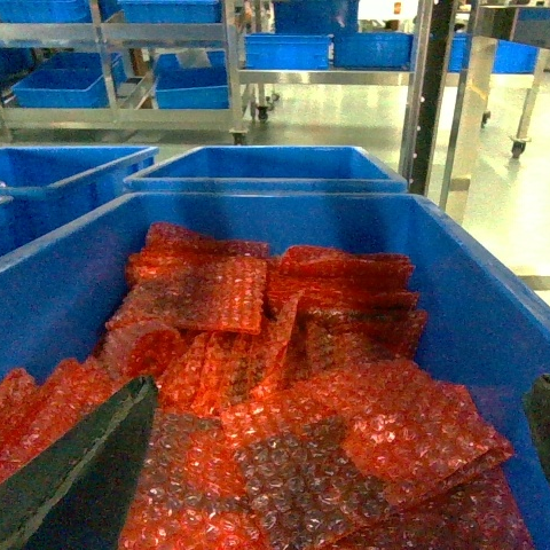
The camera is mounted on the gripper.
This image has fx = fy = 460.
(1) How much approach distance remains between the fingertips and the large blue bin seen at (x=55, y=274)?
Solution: About 23.7 cm
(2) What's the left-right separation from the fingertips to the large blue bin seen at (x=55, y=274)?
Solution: Left: 20.2 cm
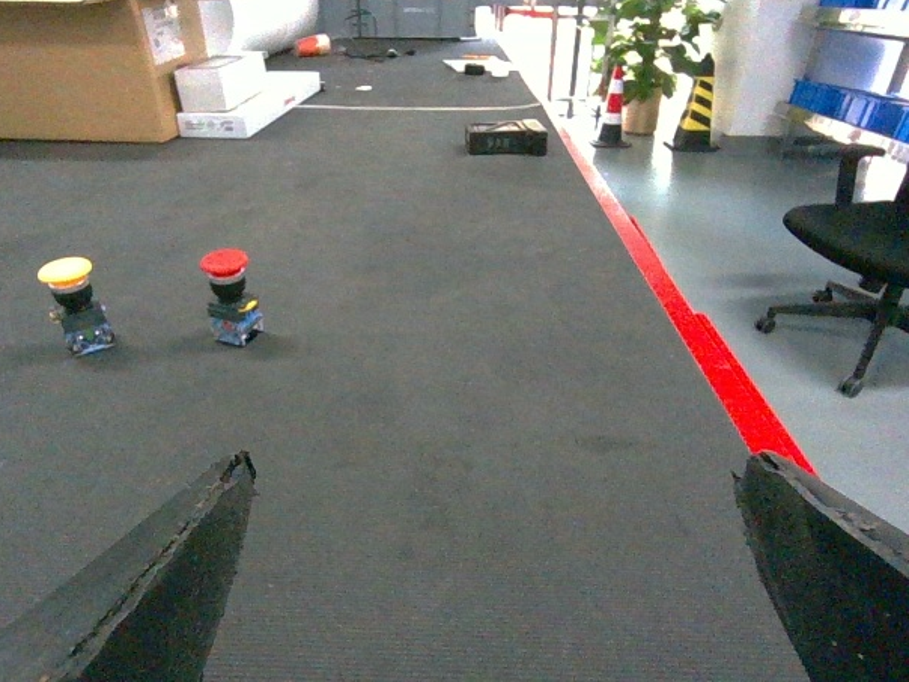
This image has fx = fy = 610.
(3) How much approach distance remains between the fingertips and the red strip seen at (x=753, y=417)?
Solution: About 29.1 cm
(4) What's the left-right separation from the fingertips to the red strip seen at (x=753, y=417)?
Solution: Right: 22.7 cm
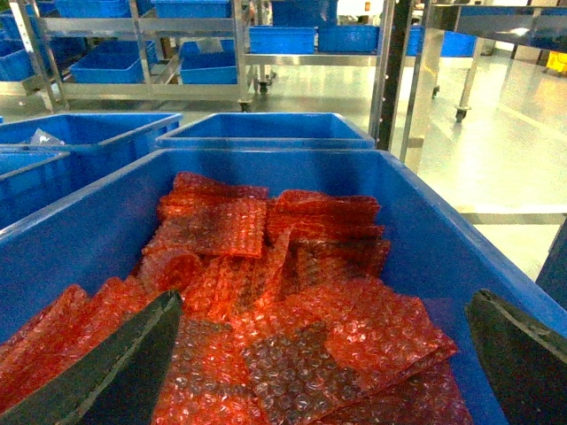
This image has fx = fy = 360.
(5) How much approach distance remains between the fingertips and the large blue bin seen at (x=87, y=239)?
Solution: About 20.0 cm
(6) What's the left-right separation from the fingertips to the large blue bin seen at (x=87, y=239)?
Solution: Left: 20.2 cm
